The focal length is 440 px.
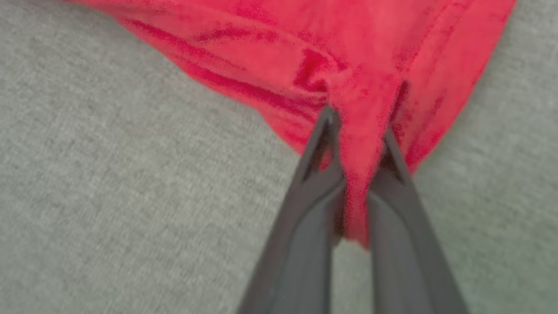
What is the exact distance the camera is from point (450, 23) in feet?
0.408

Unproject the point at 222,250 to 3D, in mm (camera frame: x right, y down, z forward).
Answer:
(-16, 27, 140)

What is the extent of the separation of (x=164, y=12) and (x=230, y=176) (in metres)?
0.057

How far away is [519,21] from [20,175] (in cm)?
17.1

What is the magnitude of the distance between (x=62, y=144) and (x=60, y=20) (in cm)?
4.4

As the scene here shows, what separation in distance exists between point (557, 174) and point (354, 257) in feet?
0.212

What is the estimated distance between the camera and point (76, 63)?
15.5cm

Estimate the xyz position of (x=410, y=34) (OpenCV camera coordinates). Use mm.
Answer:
(40, -38, 127)

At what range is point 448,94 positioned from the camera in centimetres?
12.4

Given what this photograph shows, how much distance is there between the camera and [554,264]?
0.119 meters

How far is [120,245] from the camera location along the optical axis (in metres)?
0.148

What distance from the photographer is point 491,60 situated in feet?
0.414

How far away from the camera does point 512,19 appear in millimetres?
126

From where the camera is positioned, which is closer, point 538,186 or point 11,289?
point 538,186

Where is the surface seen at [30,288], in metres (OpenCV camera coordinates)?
(-0.079, 0.041, 0.157)

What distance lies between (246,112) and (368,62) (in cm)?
4.1

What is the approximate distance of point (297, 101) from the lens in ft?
0.434

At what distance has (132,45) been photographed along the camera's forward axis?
0.494ft

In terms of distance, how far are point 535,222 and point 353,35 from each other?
78 millimetres

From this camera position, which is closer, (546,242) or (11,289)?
(546,242)

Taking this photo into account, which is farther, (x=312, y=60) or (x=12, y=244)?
(x=12, y=244)
